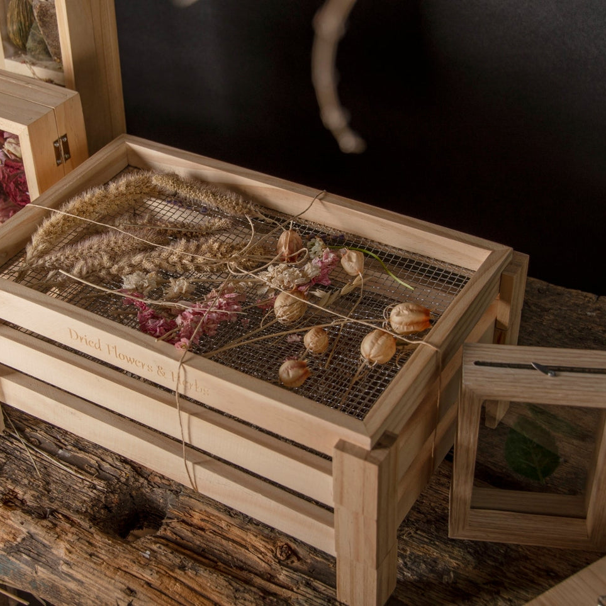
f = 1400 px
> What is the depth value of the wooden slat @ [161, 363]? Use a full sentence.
The z-distance from the camera to the wooden slat @ [161, 363] is 0.88 m.
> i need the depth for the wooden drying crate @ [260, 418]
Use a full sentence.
The photo places the wooden drying crate @ [260, 418] at a depth of 0.86 m.
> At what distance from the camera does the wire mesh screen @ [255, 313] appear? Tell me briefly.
The wire mesh screen @ [255, 313] sits 0.95 m from the camera.
